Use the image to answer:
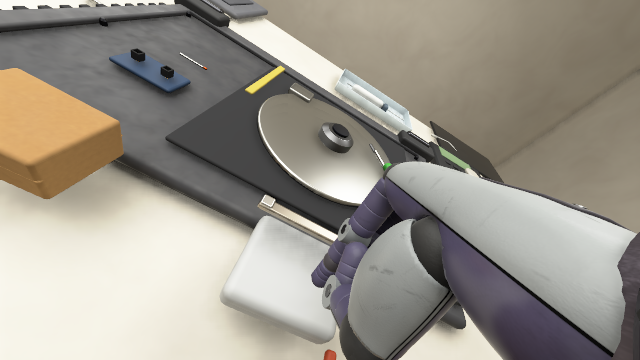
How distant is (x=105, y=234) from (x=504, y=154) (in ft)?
10.90

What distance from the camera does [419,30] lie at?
6.681 ft

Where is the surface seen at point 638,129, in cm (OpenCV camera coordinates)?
(241.4, -38.3, 170.2)

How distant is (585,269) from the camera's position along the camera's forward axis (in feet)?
0.13

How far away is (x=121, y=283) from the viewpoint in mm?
226

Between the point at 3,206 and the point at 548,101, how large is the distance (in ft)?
10.75

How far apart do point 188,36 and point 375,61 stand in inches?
83.27

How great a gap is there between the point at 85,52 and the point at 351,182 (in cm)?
48.3

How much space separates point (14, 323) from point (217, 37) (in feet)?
2.14

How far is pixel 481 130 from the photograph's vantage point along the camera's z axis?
246.1 cm

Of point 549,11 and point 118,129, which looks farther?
point 549,11

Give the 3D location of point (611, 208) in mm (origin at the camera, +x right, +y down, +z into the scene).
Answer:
(2100, 205, 1617)

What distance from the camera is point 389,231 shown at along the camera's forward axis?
86 mm

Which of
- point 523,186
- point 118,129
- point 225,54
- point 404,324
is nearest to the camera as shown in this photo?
point 404,324

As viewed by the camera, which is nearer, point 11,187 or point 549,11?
point 11,187

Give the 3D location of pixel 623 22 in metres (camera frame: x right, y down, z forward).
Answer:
(2.360, -1.225, 1.746)

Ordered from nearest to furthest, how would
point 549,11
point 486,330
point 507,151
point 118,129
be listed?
point 486,330 < point 118,129 < point 549,11 < point 507,151

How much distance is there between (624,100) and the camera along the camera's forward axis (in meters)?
1.87

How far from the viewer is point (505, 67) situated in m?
2.07

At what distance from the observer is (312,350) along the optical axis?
269 mm

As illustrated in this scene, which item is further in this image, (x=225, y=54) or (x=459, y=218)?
(x=225, y=54)

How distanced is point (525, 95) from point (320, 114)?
2.65 m

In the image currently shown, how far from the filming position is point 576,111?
7.122 feet
